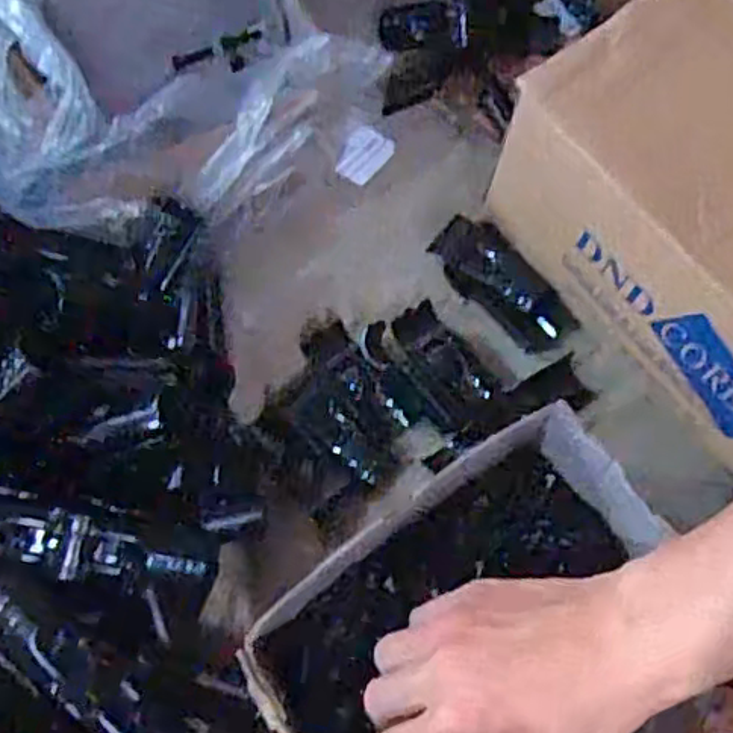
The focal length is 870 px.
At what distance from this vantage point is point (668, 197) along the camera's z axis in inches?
17.23

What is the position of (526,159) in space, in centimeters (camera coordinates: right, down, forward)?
(9.0, -11.6, 48.8)

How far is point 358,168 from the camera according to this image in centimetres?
61.6

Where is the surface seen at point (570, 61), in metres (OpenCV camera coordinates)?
(0.110, -0.164, 0.466)

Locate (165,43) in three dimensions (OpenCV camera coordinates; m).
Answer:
(-0.144, -0.233, 0.632)

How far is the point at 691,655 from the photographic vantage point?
1.107 ft

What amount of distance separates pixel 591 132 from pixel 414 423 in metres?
0.20

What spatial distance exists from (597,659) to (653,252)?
8.30 inches

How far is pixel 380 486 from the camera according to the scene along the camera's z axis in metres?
0.52

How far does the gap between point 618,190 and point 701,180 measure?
0.04m

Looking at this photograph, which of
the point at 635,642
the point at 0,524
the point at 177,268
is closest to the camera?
the point at 635,642

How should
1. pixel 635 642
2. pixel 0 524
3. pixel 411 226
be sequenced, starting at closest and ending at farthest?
1. pixel 635 642
2. pixel 0 524
3. pixel 411 226

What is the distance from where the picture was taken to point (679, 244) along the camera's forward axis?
1.416 feet

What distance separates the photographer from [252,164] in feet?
1.71

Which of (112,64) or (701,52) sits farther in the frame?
(112,64)

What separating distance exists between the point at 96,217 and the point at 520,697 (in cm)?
35.0

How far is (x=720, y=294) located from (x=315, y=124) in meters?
0.26

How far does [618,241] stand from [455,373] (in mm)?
135

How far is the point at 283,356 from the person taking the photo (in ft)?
1.79

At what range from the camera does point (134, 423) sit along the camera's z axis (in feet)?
1.57

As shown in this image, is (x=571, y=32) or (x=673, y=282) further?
(x=571, y=32)

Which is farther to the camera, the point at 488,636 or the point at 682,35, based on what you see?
the point at 682,35

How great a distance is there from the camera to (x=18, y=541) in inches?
16.21
